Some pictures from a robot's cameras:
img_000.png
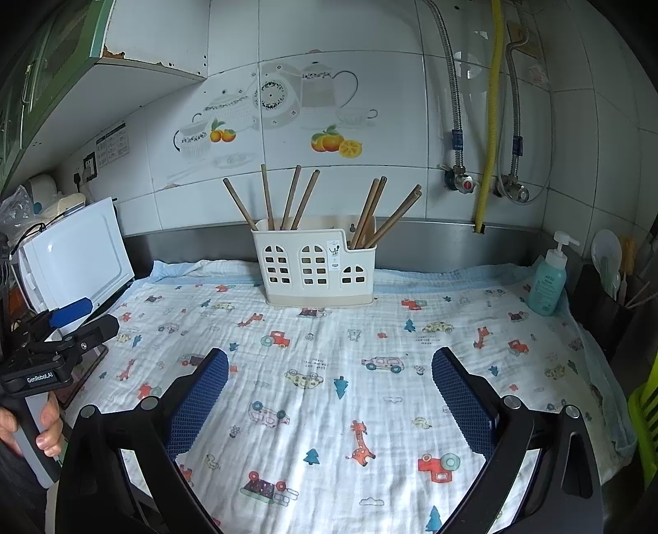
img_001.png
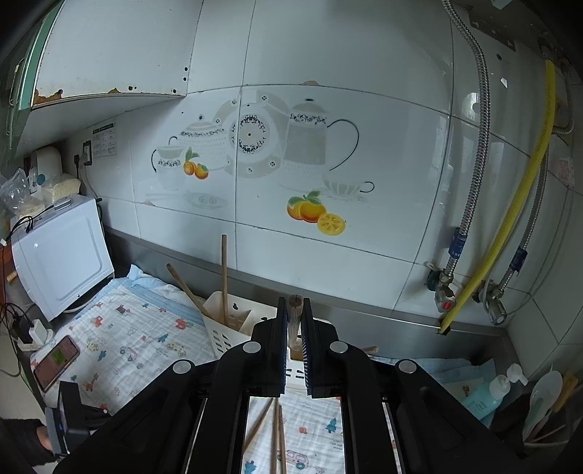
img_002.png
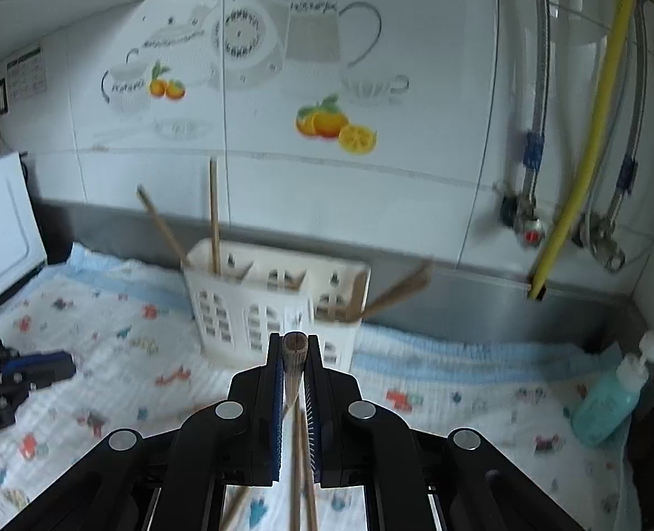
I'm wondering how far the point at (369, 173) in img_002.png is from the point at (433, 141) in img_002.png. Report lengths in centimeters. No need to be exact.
9
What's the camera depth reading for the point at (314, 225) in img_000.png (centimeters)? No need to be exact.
43
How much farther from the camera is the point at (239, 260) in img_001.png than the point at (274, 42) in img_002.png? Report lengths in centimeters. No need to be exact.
11
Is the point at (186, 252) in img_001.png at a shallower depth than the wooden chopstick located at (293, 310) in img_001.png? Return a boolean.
False
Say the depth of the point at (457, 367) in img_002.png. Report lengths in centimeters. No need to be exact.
43
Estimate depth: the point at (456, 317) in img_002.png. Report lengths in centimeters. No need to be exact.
45
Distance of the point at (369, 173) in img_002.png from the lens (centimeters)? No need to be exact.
41
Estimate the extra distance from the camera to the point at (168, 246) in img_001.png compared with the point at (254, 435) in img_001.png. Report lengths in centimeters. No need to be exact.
25
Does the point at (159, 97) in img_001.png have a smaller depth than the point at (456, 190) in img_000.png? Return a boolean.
True
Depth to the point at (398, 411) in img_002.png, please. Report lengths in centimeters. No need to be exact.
37
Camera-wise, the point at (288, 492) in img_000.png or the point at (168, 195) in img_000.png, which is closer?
point at (288, 492) in img_000.png
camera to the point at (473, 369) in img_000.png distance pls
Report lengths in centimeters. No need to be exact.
29
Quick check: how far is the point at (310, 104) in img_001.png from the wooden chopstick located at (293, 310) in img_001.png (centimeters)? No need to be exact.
30
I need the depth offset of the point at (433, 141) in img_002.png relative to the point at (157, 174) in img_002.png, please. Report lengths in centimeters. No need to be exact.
-10
